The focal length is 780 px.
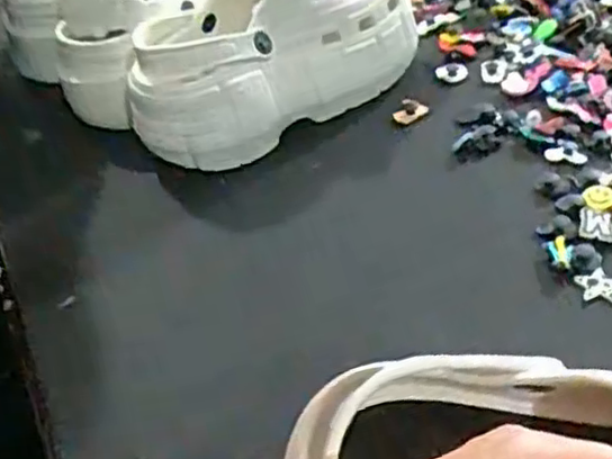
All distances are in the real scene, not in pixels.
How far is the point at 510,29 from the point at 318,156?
0.246 m

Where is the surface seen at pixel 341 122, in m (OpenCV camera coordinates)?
(0.029, -0.083, 0.609)

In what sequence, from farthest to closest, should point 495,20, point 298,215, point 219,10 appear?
point 495,20 > point 219,10 > point 298,215

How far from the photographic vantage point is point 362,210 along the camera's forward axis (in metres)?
0.546

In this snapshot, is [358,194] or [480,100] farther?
[480,100]

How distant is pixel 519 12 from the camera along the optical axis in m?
0.711

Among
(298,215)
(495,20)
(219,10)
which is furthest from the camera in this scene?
(495,20)

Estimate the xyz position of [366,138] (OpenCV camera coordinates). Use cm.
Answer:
(4.7, -6.9, 59.7)

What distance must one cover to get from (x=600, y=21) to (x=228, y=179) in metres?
0.367

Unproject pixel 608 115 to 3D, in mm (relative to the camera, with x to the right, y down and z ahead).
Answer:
(225, -85, 567)

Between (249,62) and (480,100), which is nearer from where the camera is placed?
(249,62)

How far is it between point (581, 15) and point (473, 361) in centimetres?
50.9

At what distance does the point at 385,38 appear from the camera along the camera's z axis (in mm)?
631

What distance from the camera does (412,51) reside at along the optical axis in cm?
65.6

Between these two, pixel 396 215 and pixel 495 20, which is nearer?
pixel 396 215

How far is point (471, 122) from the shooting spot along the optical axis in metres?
0.592

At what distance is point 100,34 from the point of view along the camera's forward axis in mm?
606

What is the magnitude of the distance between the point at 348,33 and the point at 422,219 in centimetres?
17.0

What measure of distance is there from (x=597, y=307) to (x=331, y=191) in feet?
0.664

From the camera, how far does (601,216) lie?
18.95 inches

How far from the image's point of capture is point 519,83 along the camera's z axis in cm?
62.6

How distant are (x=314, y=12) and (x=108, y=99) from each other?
0.169 metres

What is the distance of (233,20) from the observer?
0.606 m
